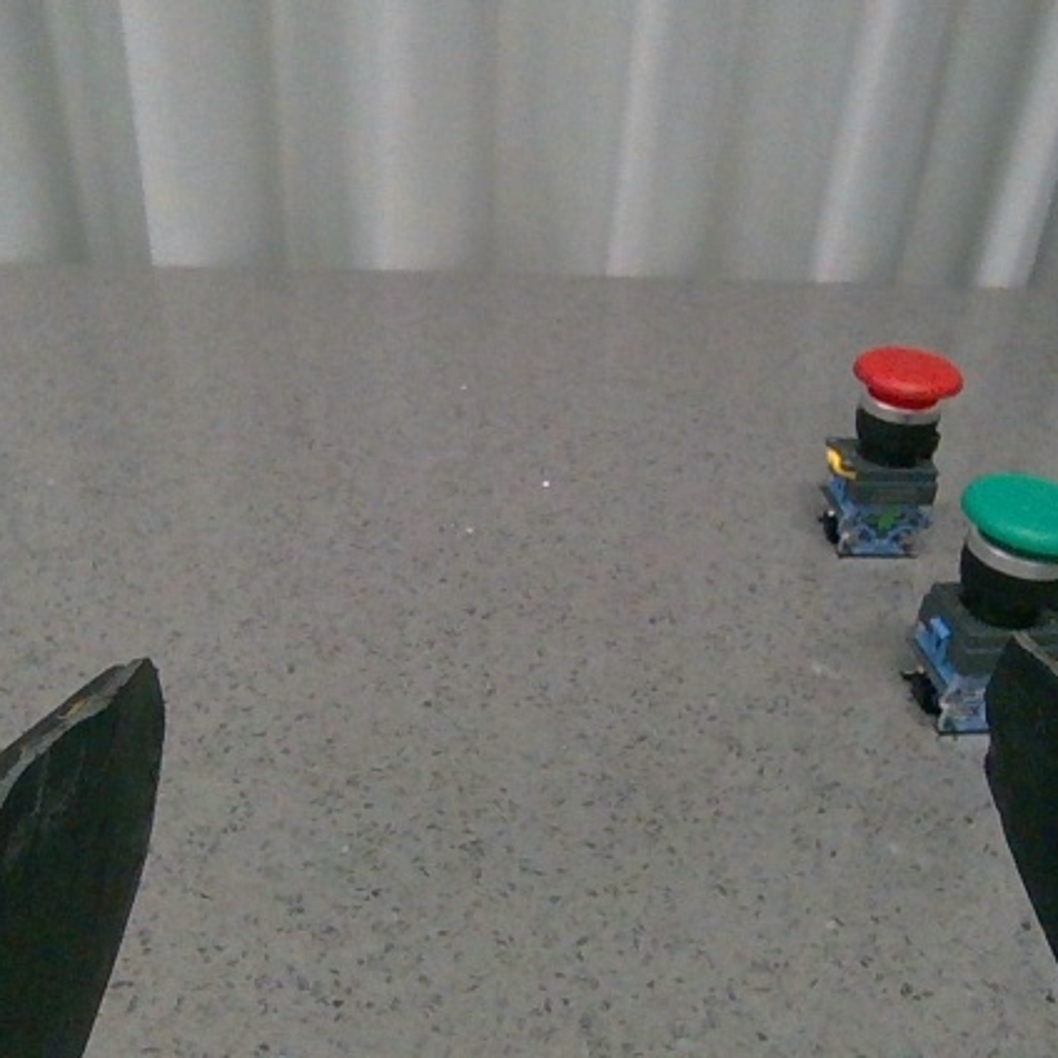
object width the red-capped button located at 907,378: 3.5 centimetres
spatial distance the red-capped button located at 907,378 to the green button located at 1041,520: 9.2 centimetres
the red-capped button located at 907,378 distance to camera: 35.5 centimetres
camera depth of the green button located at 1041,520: 27.6 centimetres
